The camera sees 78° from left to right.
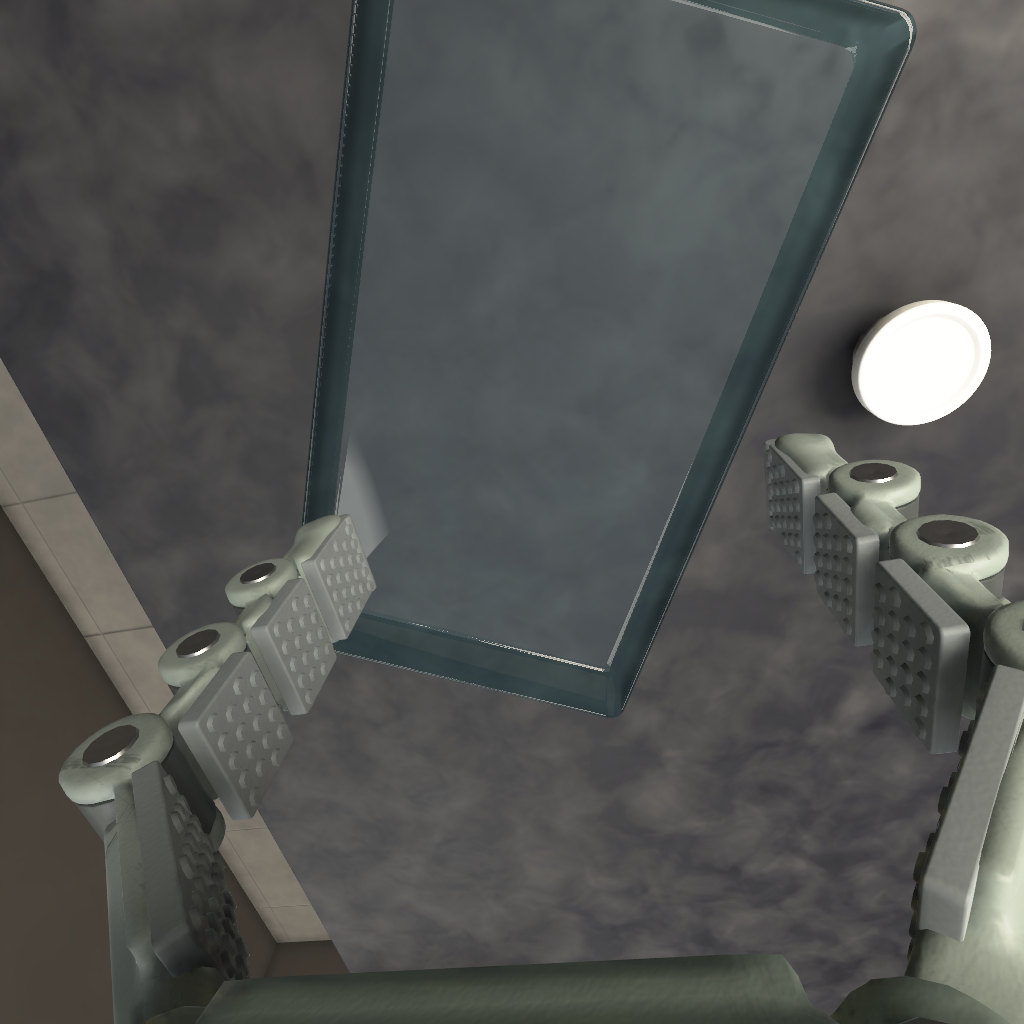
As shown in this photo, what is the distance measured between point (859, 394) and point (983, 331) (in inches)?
2.29

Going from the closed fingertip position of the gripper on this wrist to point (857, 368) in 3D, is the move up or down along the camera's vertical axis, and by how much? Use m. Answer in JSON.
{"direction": "up", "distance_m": 0.076}

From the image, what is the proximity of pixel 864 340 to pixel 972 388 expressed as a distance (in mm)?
58

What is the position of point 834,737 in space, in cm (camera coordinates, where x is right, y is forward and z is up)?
(23.7, 46.2, -16.5)

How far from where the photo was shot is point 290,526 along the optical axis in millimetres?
418

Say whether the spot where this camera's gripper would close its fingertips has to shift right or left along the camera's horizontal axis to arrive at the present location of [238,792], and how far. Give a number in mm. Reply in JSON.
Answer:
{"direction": "left", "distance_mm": 55}

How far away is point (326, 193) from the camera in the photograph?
1.069 feet

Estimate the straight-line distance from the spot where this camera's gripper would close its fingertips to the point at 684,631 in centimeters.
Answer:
31.1

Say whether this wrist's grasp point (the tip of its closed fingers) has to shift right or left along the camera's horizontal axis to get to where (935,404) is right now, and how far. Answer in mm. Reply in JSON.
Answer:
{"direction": "right", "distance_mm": 203}

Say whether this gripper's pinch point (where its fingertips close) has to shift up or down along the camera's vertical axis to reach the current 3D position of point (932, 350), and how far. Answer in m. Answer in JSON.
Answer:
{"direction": "up", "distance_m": 0.083}

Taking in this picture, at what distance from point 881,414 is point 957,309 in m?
0.056

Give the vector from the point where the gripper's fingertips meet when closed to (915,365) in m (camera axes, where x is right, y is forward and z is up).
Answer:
(0.188, 0.160, 0.077)

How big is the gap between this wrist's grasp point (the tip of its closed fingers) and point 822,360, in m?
0.266

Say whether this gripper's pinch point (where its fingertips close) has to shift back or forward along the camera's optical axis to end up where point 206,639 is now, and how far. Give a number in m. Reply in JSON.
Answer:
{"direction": "back", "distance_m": 0.034}

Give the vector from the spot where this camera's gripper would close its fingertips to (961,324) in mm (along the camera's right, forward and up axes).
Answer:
(204, 150, 94)

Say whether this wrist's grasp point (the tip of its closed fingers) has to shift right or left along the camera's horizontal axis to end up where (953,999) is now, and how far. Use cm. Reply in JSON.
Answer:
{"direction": "right", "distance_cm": 2.2}

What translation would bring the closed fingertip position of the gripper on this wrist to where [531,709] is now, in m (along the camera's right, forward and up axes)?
(0.005, 0.323, -0.143)

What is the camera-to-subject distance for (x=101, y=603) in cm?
145.1

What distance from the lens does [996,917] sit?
5.3 cm

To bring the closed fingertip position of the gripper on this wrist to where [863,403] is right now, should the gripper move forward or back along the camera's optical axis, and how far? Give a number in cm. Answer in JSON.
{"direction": "forward", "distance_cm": 17.1}
